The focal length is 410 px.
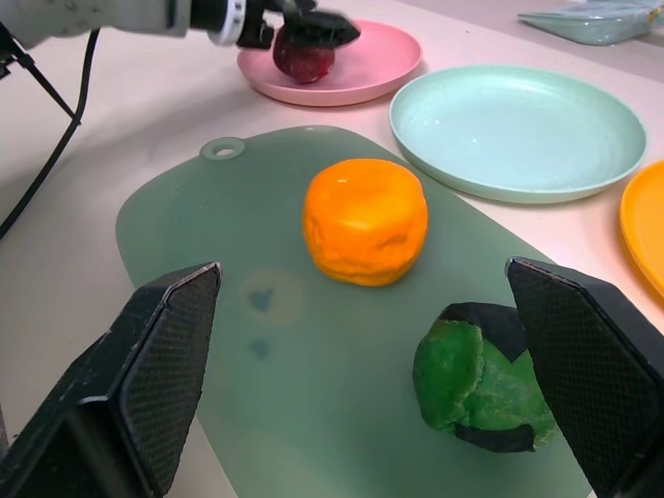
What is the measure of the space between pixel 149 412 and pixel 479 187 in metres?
0.263

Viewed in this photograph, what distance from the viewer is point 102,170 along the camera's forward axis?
0.331m

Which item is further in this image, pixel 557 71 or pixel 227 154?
pixel 557 71

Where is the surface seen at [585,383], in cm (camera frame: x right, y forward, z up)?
(4.5, 7.0, -2.3)

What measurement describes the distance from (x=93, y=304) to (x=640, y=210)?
13.55 inches

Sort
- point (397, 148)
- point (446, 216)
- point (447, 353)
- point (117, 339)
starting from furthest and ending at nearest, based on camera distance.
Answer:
point (397, 148), point (446, 216), point (447, 353), point (117, 339)

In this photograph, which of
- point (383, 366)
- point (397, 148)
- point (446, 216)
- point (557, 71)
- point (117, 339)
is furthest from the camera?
point (557, 71)

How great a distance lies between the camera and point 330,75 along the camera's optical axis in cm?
43.4

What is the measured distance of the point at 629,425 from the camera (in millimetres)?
60

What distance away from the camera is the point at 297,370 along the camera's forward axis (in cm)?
20.2

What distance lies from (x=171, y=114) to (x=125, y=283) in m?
0.211

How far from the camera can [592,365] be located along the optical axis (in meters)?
0.068

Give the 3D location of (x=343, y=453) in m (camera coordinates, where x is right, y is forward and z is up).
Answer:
(0.007, 0.174, -0.088)

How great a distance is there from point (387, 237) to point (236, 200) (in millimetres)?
137

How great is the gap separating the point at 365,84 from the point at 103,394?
0.410 m

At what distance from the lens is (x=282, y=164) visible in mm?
323

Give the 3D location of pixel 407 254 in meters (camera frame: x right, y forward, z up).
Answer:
(0.041, 0.207, -0.003)

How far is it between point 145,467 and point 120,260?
226mm

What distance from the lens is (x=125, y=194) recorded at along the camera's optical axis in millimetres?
308

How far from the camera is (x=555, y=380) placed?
8.0 cm

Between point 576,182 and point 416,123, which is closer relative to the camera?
point 576,182

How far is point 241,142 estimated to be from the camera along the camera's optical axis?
34.7 cm

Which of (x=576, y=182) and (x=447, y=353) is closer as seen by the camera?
(x=447, y=353)
